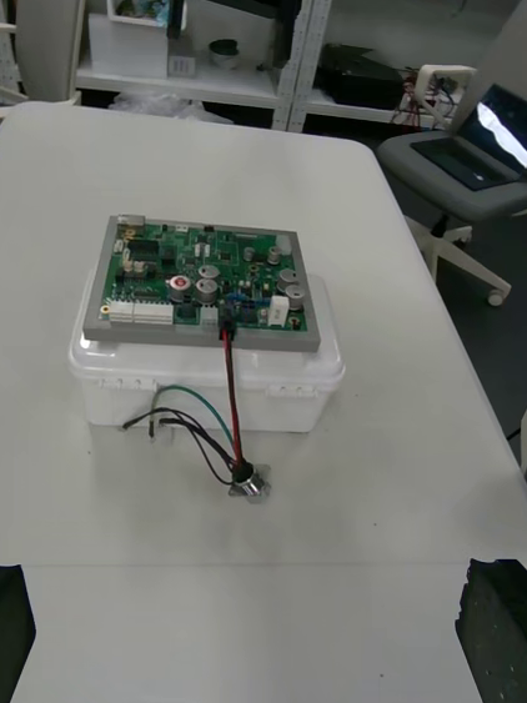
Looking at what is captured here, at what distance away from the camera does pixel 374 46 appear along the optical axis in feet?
9.65

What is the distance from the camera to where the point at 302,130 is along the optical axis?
2976 mm

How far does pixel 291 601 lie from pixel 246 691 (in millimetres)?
75

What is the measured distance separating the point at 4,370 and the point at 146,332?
0.24m

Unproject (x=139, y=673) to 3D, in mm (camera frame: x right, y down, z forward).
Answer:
(-92, 240, 356)

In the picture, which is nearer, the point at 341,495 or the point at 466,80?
the point at 341,495

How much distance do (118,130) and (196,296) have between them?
2.270 ft

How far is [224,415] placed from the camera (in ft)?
1.56

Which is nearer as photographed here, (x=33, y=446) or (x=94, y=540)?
(x=94, y=540)

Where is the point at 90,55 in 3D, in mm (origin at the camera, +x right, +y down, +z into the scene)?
(-938, -1608, 2643)

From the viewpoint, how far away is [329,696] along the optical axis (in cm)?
36.4

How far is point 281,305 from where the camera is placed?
0.40 meters

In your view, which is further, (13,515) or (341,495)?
(341,495)

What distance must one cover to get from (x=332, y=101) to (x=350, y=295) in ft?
8.39

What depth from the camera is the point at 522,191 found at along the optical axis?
1655mm

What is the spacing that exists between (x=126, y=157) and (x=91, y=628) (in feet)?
2.52

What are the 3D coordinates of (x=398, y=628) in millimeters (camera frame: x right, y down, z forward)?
(114, 234, 406)

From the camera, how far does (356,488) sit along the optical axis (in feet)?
1.62

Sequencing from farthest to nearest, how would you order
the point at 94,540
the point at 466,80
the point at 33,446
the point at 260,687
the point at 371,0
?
the point at 371,0, the point at 466,80, the point at 33,446, the point at 94,540, the point at 260,687

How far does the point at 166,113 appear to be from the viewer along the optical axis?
8.390ft

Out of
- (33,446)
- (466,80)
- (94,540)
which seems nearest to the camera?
(94,540)

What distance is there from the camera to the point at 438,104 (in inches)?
111.58

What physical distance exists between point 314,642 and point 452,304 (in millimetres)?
1803
